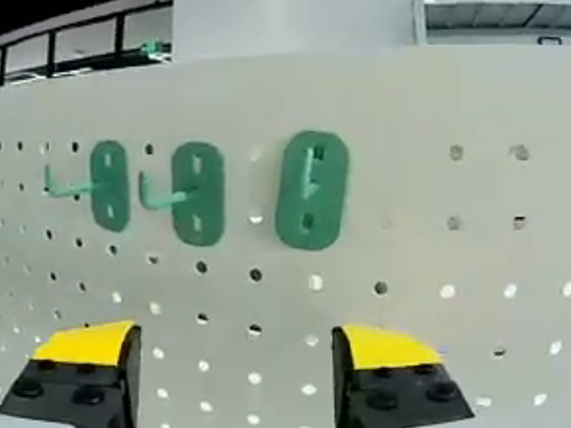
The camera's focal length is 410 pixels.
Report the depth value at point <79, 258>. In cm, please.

Looks like 20.5 cm.

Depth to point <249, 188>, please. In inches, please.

Approximately 6.6 in.

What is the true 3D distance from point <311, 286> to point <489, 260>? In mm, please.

About 70 mm apart.

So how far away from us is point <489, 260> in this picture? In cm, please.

14.3 cm or so.

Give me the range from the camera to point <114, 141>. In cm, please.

Roughly 18.4 cm.

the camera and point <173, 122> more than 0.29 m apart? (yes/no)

No.

